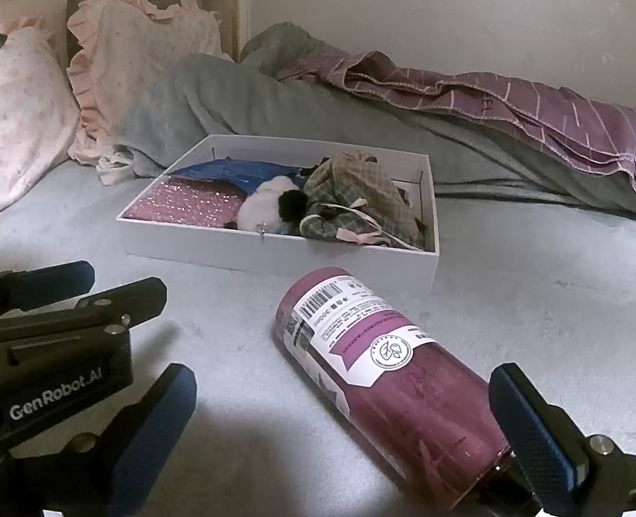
the spot at (424, 48) z distance from camera:
39.8in
est. distance the spot at (424, 48) to the spot at (368, 261):
42.3in
the spot at (140, 27) distance from lens:
27.3in
depth to the spot at (587, 163):
13.7in
